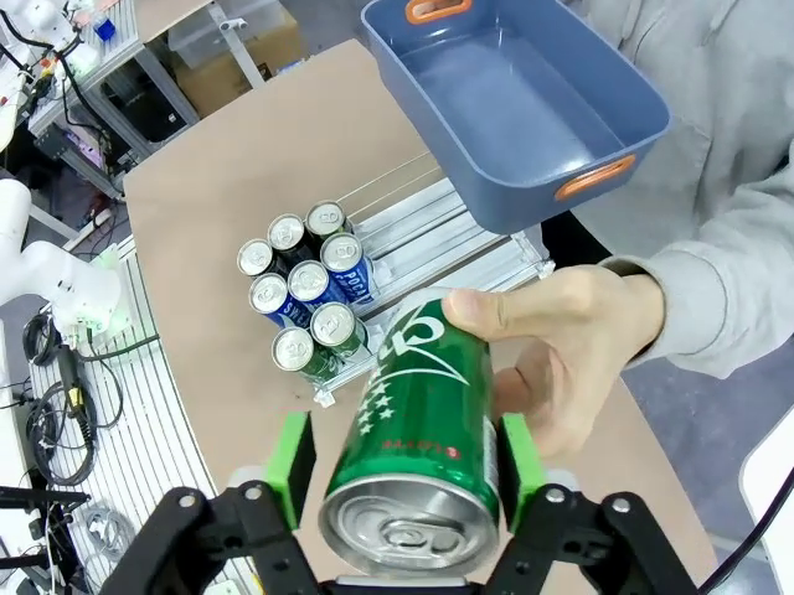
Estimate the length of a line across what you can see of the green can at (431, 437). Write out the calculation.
Physical span ≈ 4.2 cm
Edge pixels: (347, 436), (495, 439)
Apparent span = √((495 - 347)² + (439 - 436)²) = 148 px
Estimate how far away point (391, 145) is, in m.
0.73
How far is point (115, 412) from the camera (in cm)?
81.1
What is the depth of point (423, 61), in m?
0.45
